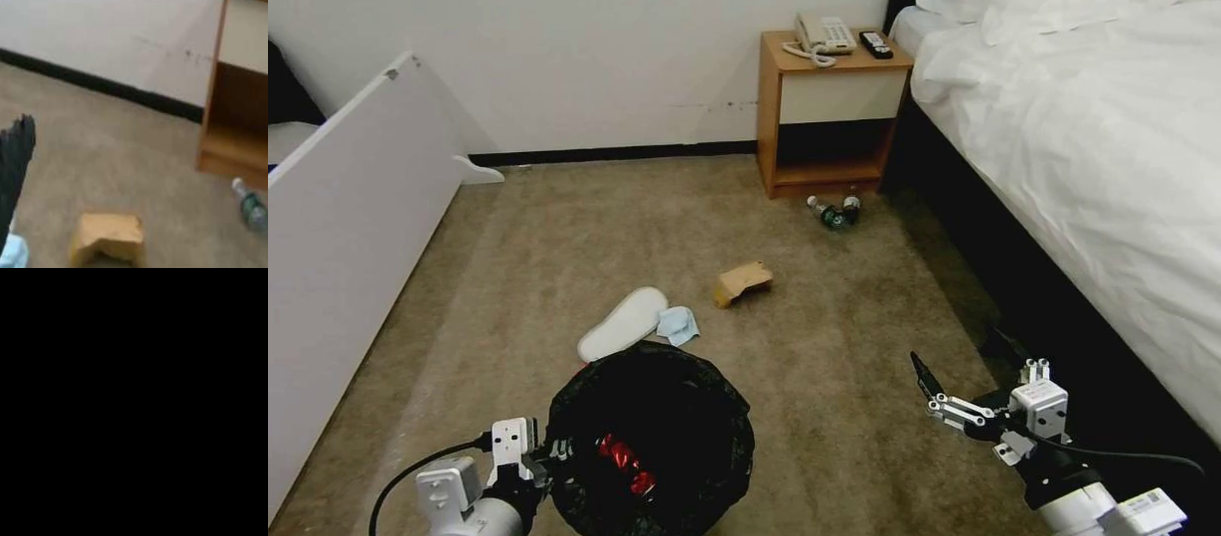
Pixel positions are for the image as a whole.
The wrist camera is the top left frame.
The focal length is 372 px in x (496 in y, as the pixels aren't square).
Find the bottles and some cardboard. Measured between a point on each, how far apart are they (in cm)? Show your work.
Bottles: at (262, 210), depth: about 95.5 cm
Cardboard: at (106, 238), depth: about 74.0 cm
Gap across the image: about 37.1 cm
Depth gap = 95.5 - 74.0 = 21.5 cm
Distance = sqrt(gap across the image^2 + depth gap^2) = sqrt(37.1^2 + 21.5^2) = 42.9 cm
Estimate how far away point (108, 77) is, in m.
1.48
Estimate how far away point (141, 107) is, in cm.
145.0
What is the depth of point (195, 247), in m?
0.89
